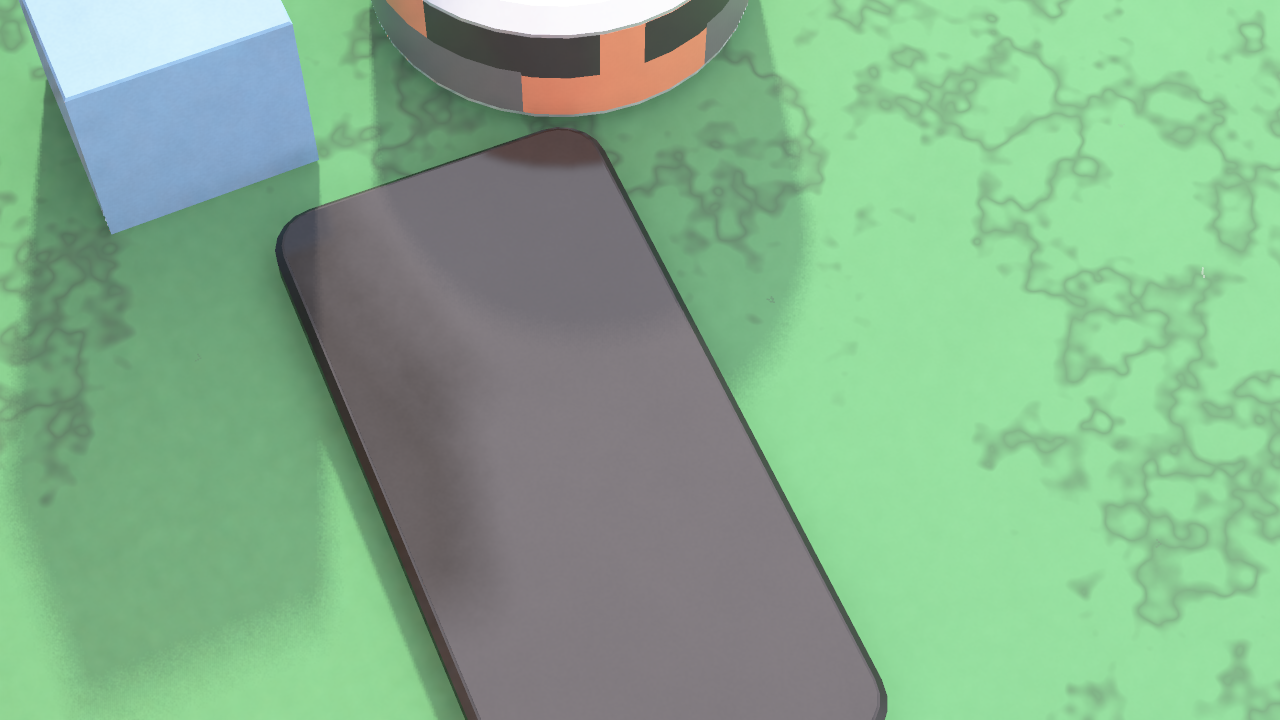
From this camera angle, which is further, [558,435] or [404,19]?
[404,19]

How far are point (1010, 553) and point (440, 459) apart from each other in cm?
10.9

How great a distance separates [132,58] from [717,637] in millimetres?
154

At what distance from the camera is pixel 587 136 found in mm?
446

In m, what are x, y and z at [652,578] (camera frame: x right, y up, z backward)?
(0.002, -0.040, -0.394)

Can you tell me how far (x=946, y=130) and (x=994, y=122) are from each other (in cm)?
1.1

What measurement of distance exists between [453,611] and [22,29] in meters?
0.172

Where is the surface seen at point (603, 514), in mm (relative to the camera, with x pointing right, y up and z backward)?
(-7, -29, -401)

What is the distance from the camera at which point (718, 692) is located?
38.3 cm

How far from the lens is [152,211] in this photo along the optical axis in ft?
1.444

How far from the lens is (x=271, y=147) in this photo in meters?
0.440

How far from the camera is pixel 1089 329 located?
433 mm

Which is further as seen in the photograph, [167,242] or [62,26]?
[167,242]

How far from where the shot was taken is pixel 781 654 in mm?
387

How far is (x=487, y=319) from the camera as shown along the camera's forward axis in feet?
1.385

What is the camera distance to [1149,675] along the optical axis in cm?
39.5

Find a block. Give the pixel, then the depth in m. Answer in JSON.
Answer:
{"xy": [174, 97], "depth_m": 0.415}
